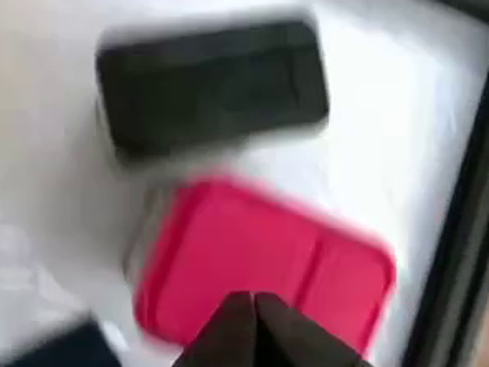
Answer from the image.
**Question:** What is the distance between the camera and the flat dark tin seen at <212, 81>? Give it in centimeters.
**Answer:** 13.7 cm

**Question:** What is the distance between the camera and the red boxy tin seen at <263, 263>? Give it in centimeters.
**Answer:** 14.4 cm

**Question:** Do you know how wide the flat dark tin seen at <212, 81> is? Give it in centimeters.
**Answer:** 3.1 cm

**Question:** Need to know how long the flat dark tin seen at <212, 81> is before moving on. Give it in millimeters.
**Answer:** 59 mm

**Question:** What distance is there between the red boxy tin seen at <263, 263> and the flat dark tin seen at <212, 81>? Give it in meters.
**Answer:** 0.049 m

